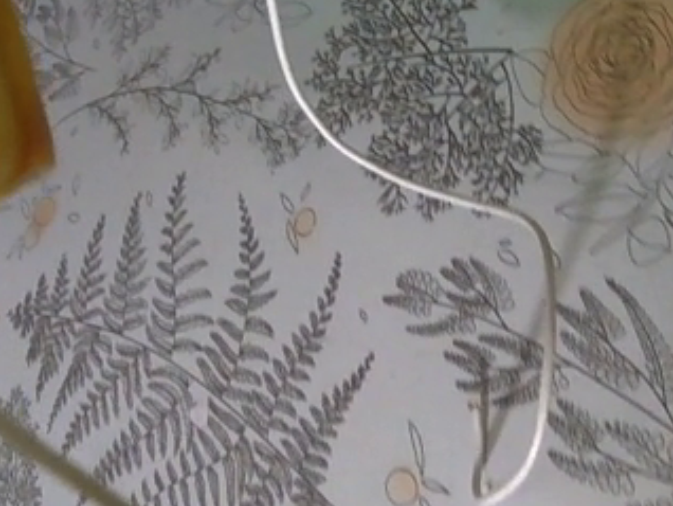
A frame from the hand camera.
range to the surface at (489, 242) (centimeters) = 17.7
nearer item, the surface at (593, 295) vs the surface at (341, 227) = surface at (593, 295)
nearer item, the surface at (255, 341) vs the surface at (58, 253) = surface at (255, 341)
